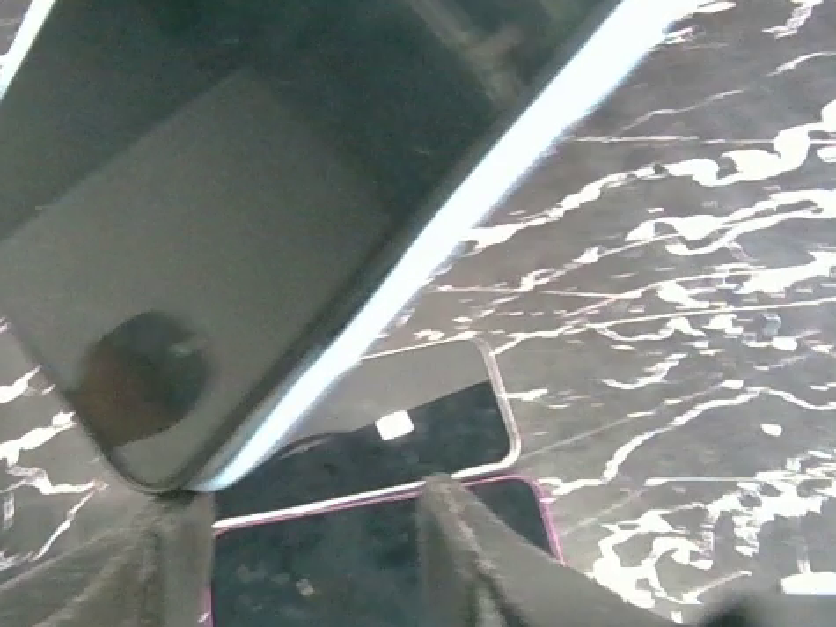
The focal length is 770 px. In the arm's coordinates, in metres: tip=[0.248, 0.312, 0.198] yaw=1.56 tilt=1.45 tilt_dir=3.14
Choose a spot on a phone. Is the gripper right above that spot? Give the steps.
Phone: at (261, 134)
Going straight down, the gripper lands at: (313, 489)
Error right in the picture: about 0.002 m
Error up in the picture: about 0.019 m
Picture right, in the arm's axes = (cos(yaw), sin(yaw)) = (cos(1.56), sin(1.56)) = (0.011, 1.000)
Picture up, in the arm's axes = (-sin(yaw), cos(yaw)) = (-1.000, 0.011)
Move = error right * picture right + error up * picture up = 0.002 * (0.011, 1.000) + 0.019 * (-1.000, 0.011) = (-0.019, 0.002) m
Target = tip + move = (0.248, 0.312) + (-0.019, 0.002) = (0.229, 0.314) m
Length of the move = sqrt((-0.019)^2 + 0.002^2) = 0.019 m
Lined up (within 0.02 m)? 0.019 < 0.02, so yes
